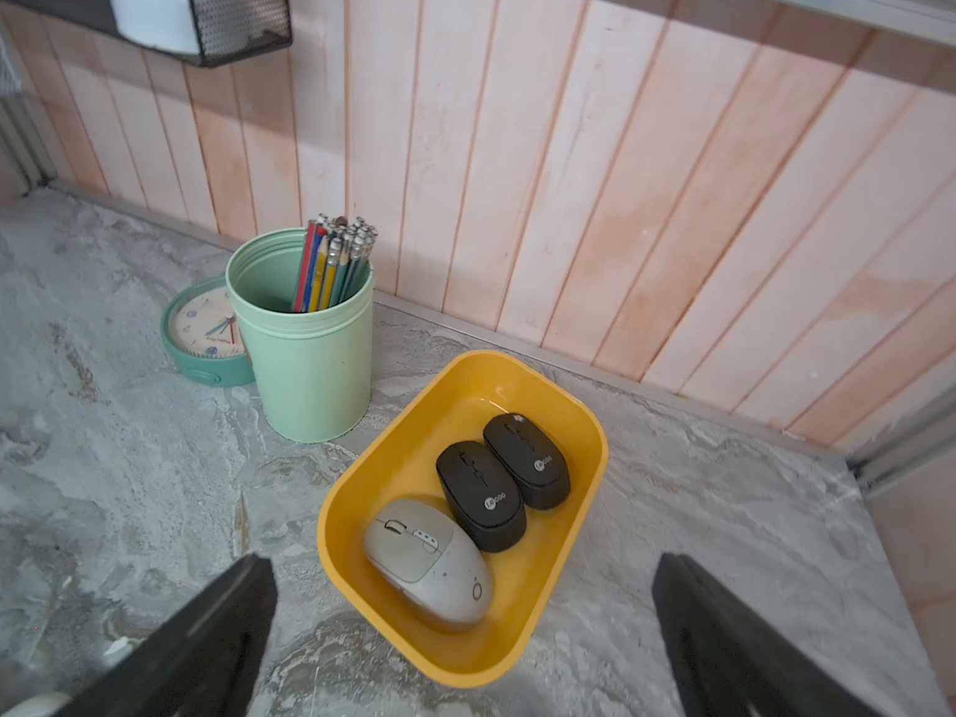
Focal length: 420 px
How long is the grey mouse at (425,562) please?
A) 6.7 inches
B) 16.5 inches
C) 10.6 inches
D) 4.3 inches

D) 4.3 inches

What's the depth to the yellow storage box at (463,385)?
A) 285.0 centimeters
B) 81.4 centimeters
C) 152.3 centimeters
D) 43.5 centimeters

D) 43.5 centimeters

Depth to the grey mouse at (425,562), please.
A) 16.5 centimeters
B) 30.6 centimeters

B) 30.6 centimeters

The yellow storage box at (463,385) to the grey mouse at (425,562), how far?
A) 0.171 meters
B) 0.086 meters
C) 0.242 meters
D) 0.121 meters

A) 0.171 meters

